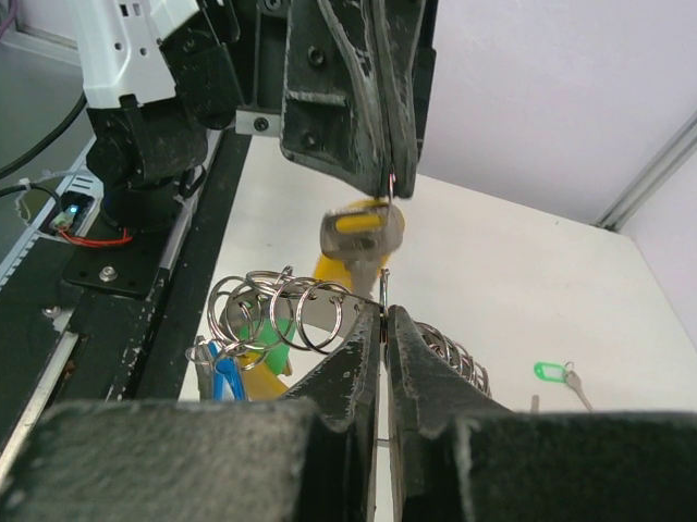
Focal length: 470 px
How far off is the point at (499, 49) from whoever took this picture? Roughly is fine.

67 cm

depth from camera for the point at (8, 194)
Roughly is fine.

48 cm

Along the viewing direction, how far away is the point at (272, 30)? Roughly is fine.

19 cm

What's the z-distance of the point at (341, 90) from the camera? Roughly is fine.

16 cm

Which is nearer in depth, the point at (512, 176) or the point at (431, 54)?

the point at (431, 54)

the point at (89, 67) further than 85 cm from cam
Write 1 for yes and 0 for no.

0

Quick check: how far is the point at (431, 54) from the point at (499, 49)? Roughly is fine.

56 cm

